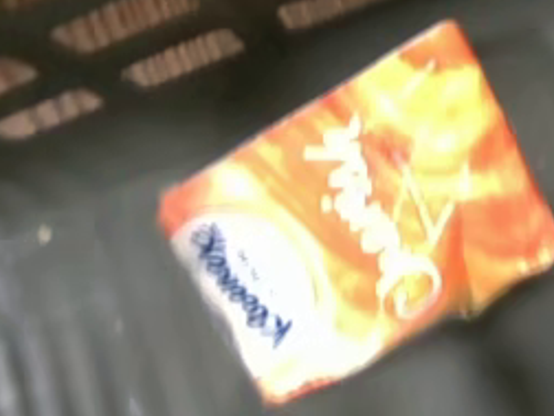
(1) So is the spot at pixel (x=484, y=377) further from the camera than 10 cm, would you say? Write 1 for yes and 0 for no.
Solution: 1
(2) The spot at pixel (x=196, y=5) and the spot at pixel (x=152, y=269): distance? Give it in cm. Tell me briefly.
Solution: The distance from the spot at pixel (x=196, y=5) to the spot at pixel (x=152, y=269) is 7.9 cm.
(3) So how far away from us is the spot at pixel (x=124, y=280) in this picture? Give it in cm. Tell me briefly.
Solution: Looking through the camera, the spot at pixel (x=124, y=280) is about 19.7 cm away.
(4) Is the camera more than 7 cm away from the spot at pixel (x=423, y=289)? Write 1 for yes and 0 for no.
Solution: 1
